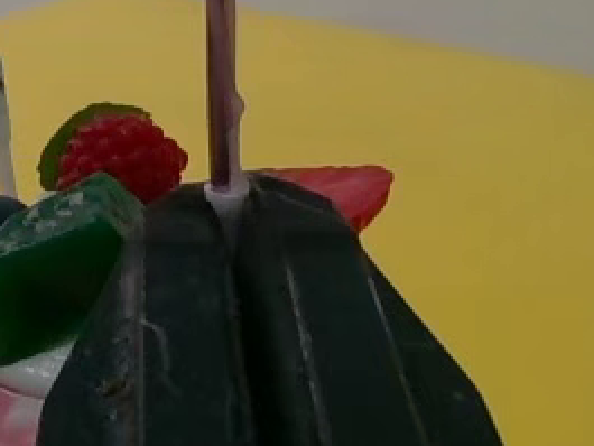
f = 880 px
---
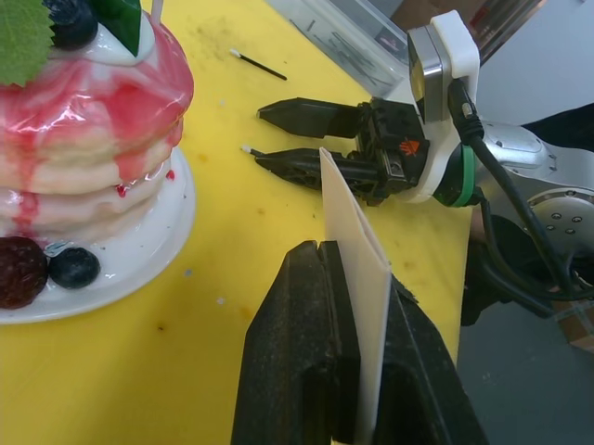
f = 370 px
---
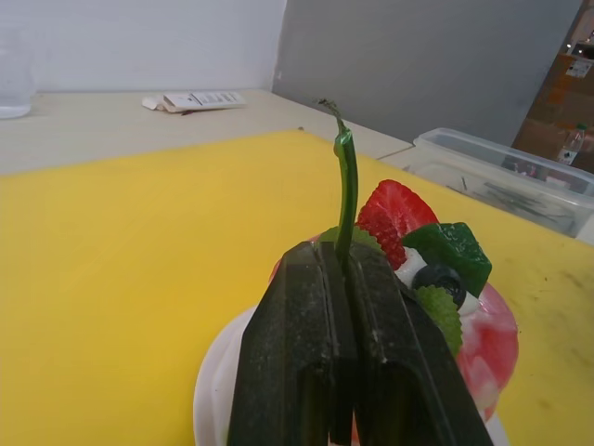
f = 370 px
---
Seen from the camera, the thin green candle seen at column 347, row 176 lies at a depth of 79 mm.
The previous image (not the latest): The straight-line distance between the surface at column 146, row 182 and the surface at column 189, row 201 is 34 mm.
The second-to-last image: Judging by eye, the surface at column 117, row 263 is 123 mm from the camera.
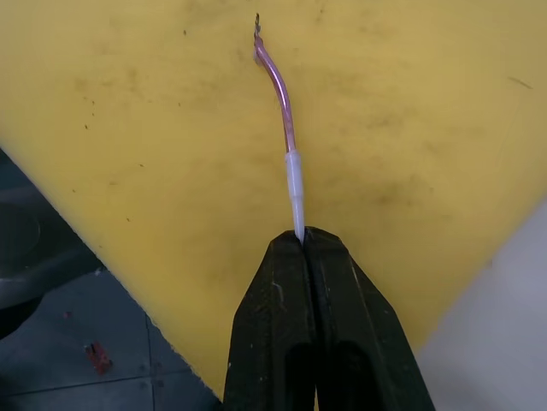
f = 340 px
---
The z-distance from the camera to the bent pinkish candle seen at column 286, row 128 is 106 mm.
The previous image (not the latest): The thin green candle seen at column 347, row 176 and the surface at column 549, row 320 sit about 236 mm from each other.
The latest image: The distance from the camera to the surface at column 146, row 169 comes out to 104 mm.
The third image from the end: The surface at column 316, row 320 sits 62 mm from the camera.
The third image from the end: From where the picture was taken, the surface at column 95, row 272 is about 114 mm away.
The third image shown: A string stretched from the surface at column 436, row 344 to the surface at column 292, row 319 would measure 24 mm.
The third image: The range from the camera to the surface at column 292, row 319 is 60 mm.
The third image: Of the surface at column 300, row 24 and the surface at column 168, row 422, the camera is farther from the surface at column 300, row 24.
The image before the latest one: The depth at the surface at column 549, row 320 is 238 mm.
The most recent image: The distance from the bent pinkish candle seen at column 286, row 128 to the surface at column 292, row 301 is 59 mm.
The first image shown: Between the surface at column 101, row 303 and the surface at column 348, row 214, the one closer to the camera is the surface at column 101, row 303.
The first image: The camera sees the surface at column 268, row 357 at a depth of 71 mm.
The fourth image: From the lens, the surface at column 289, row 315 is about 63 mm away.
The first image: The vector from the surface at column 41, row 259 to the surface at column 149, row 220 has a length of 32 mm.
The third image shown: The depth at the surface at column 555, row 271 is 301 mm.
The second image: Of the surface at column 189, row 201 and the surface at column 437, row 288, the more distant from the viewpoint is the surface at column 437, row 288.
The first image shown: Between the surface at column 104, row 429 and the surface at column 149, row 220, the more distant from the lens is the surface at column 149, row 220.
